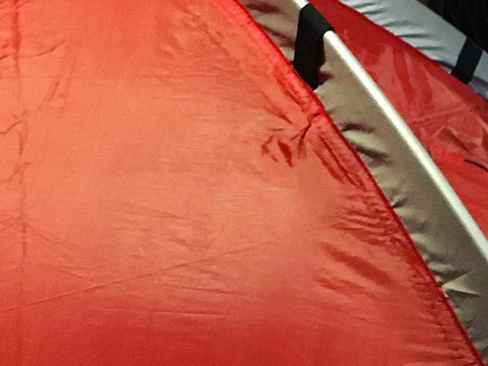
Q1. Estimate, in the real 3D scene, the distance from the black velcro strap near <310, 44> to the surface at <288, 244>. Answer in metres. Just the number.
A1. 0.25

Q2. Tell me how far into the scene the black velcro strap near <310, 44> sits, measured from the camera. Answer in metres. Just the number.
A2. 2.00

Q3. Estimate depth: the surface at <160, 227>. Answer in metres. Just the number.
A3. 1.89

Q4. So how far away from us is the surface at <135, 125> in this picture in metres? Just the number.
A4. 1.94

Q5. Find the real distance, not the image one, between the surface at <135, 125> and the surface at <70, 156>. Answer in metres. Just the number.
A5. 0.08

